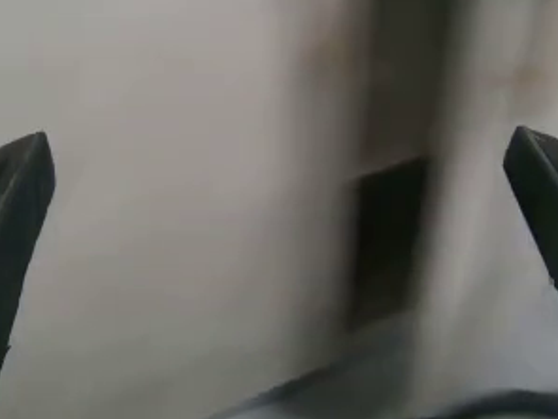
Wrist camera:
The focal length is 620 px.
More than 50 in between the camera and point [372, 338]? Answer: no
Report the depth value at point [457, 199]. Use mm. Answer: Roughly 725 mm from the viewpoint.
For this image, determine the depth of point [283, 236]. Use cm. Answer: Looks like 65.4 cm.
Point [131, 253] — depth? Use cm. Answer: Its depth is about 55.7 cm.
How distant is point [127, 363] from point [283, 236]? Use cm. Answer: ~21.8 cm
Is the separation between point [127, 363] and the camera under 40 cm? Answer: no
